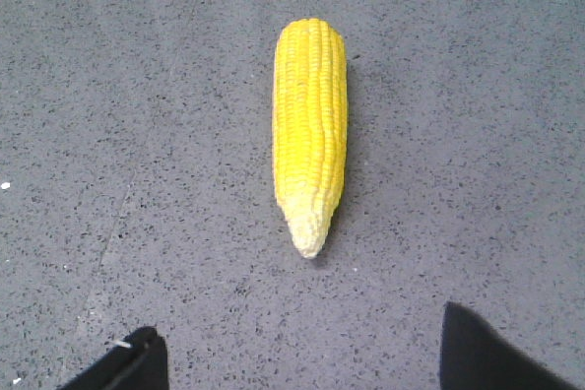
Question: Is my end effector aligned on the corn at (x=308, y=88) inside 2.5 centimeters? Yes or no?
Answer: no

Question: How far should the end effector advance along its axis to be level with the corn?
Answer: 21.6 centimeters

